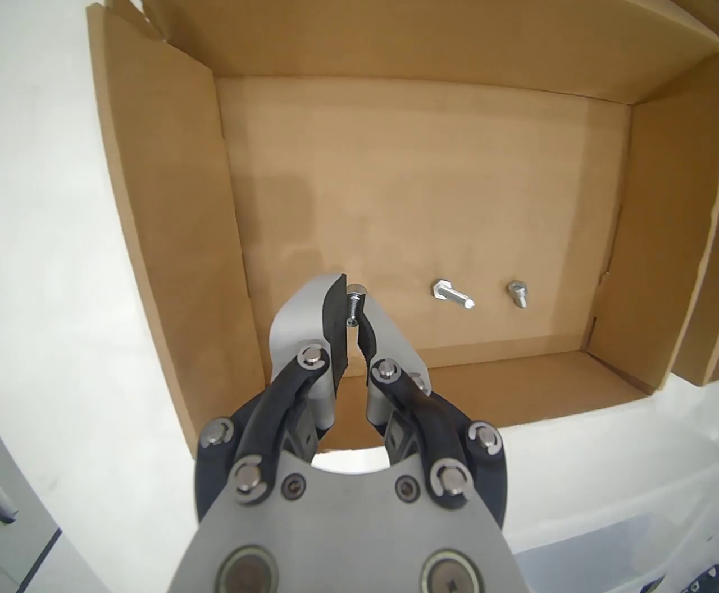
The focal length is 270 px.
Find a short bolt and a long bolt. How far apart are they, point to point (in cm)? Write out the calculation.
Short bolt: pixel (517, 292), depth ≈ 20.2 cm
Long bolt: pixel (453, 295), depth ≈ 18.8 cm
Gap across the image ≈ 5.5 cm
Depth gap = 20.2 - 18.8 = 1.4 cm
Straight-line distance = √(gap across the image² + depth gap²) = √(5.5² + 1.4²) = 5.7 cm
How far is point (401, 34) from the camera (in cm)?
12.4
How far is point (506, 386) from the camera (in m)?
0.200
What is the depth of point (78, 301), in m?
0.175
